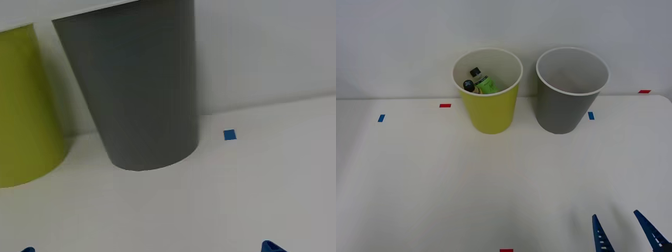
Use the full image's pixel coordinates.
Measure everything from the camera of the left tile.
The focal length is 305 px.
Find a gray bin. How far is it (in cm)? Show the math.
Pixel: (142, 87)
Opposite edges: (122, 3), (161, 167)
Apparent size = sqrt((161 - 122)**2 + (167 - 3)**2) = 169 px
Physical size ~ 22.9 cm
Distance from the camera = focal length * physical size / apparent size = 305 * 22.9 / 169 = 41.3 cm
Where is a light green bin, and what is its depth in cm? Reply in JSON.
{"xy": [6, 110], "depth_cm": 44.6}
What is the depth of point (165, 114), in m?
0.423
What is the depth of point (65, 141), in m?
0.638
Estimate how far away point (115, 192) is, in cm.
43.4
